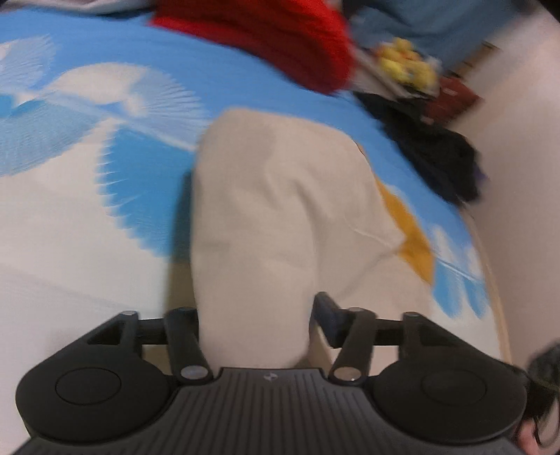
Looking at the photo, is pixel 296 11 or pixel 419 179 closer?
pixel 296 11

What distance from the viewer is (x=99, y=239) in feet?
0.599

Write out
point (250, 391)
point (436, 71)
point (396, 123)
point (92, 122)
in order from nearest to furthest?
point (250, 391), point (92, 122), point (396, 123), point (436, 71)

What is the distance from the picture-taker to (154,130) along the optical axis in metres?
0.271

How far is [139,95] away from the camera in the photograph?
0.933ft

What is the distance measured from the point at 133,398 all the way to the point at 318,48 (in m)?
0.726

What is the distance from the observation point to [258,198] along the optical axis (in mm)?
147

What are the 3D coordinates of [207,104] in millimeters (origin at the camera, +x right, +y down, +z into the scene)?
(-99, -195, 351)

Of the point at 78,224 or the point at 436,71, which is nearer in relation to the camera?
the point at 78,224

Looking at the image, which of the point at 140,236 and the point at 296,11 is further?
the point at 296,11

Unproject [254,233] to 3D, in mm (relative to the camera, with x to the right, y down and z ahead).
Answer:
(-10, 0, 136)

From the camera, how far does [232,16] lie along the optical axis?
46.5cm

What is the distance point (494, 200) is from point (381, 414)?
1.686m

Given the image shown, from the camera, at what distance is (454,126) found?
4.071 feet

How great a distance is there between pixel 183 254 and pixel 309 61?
62.2 cm

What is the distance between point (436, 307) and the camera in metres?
0.430

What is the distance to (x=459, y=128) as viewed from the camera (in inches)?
47.91

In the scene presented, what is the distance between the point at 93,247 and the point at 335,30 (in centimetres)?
67.5

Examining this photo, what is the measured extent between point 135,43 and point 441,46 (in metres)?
2.185

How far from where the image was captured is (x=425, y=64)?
1038mm

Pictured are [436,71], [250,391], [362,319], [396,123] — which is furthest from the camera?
[436,71]

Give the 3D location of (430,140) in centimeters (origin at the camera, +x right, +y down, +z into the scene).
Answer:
(64.3, -38.0, 87.6)

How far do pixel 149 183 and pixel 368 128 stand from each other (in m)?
0.677
